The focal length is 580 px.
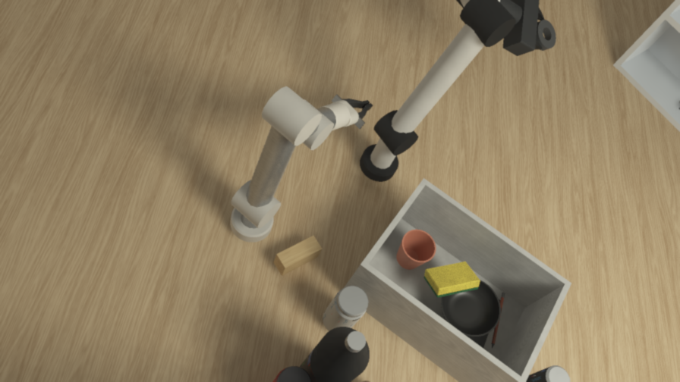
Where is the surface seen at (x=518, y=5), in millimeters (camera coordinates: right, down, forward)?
(407, -422, 1329)

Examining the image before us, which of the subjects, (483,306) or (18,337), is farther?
(483,306)

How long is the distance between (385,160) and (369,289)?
1.124ft

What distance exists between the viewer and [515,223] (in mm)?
1481

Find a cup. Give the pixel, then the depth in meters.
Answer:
(416, 249), 1.360 meters

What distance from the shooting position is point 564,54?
6.026ft

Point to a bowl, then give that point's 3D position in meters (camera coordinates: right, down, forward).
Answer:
(473, 311), at (0.292, 0.264, 1.280)

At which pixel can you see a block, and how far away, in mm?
(297,255), 1247 mm

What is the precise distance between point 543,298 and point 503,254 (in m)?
0.136

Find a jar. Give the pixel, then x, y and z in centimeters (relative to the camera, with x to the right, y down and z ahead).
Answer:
[345, 308], at (1.1, 22.5, 112.2)

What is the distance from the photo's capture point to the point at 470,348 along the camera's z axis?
3.661 feet

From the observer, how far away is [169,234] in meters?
1.253

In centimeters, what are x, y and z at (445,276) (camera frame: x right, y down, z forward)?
(22.5, 18.1, 123.9)

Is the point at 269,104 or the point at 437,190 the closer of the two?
the point at 269,104

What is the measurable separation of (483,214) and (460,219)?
217mm

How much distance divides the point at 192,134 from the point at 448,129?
0.673m

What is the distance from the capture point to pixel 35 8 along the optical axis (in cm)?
145.0

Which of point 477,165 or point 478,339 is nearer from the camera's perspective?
point 478,339

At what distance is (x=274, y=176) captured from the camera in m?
1.110

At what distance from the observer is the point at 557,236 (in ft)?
4.897

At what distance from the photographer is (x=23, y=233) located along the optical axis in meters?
1.182
